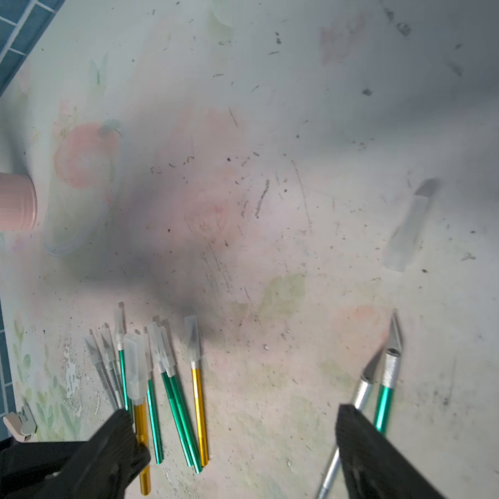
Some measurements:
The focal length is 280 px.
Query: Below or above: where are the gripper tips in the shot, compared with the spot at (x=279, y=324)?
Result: below
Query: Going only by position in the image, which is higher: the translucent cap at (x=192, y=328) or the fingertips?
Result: the translucent cap at (x=192, y=328)
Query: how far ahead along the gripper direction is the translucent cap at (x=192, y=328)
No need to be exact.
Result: 0.15 meters
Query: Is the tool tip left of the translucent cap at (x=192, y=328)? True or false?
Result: false
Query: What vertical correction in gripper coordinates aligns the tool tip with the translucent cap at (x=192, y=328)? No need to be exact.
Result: 0.09 meters down
